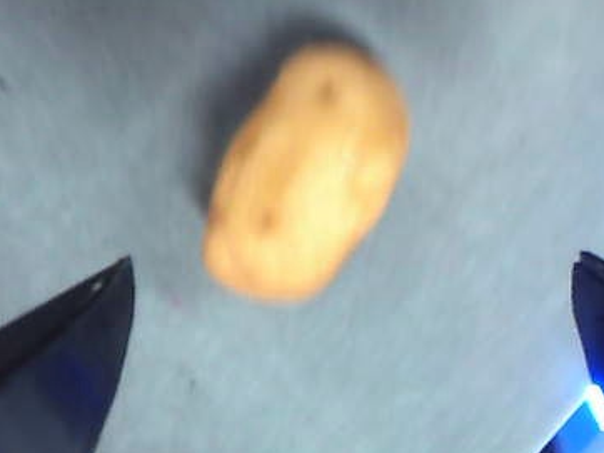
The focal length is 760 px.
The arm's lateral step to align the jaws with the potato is 1.6 cm left.
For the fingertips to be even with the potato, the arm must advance 11.0 cm.
